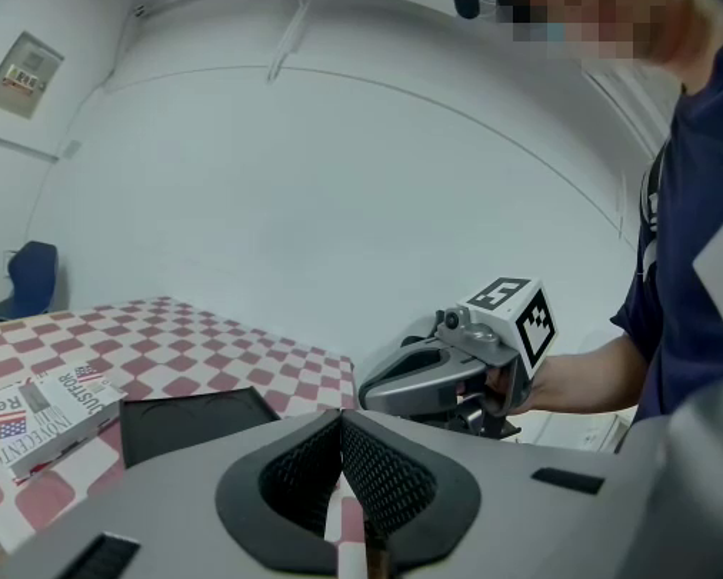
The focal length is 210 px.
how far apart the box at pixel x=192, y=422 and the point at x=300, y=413 27 cm
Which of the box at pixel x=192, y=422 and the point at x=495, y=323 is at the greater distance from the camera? the box at pixel x=192, y=422
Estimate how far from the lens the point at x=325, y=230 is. 91 cm
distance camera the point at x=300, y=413 46 cm
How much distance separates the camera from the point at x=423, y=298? 97 cm
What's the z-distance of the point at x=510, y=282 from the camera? 20 cm
